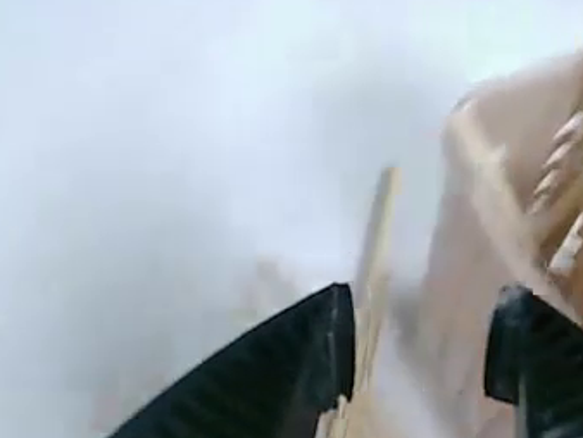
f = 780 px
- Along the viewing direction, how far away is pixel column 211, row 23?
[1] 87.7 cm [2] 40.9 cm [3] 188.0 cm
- 2
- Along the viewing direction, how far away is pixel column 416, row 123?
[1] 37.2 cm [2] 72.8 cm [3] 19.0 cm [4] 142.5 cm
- 1
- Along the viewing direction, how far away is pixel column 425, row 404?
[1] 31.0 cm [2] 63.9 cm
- 1
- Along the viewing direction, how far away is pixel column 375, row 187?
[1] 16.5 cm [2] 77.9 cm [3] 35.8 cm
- 3
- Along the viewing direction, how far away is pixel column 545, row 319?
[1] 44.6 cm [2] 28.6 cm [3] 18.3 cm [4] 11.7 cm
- 4
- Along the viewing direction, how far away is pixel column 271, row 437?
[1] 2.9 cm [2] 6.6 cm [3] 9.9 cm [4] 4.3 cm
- 3
